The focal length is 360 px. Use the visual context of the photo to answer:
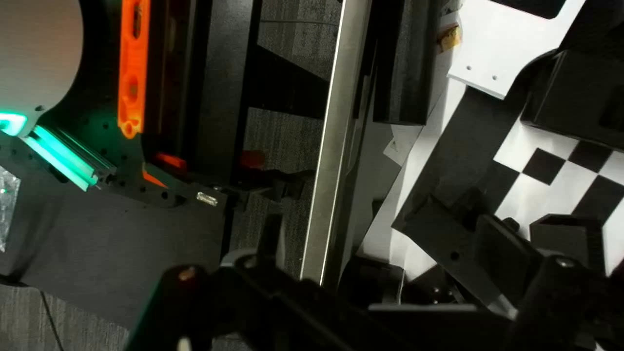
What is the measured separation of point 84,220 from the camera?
1.271ft

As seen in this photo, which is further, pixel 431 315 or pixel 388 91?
pixel 388 91

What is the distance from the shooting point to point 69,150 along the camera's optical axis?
33.2 centimetres

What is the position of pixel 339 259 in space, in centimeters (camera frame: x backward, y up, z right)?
(-32.1, -7.3, 2.3)

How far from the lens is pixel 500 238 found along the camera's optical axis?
0.14 m

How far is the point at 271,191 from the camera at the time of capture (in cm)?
35.7

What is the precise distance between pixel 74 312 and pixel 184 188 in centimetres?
143.8

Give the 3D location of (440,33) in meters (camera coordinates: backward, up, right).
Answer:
(-0.272, 0.110, 0.096)

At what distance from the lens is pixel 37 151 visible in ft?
1.13

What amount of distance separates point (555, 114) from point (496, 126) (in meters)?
0.05

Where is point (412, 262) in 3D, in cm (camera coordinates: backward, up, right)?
(-29.6, -7.0, 8.2)

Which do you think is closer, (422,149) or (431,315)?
(431,315)

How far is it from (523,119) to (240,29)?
0.760ft

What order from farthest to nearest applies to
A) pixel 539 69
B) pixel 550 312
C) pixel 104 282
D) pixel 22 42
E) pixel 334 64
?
1. pixel 104 282
2. pixel 22 42
3. pixel 539 69
4. pixel 334 64
5. pixel 550 312

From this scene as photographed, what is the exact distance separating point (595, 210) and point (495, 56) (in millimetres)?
128

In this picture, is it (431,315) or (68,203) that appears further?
(68,203)

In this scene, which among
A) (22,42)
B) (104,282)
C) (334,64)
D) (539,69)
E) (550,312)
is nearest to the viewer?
(550,312)

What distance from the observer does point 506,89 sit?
0.775ft

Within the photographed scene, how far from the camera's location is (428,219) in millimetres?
256

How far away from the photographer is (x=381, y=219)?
0.30 meters

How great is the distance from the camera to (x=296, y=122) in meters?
1.05

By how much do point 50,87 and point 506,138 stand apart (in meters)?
0.38

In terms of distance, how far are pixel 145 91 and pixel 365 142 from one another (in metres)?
0.19
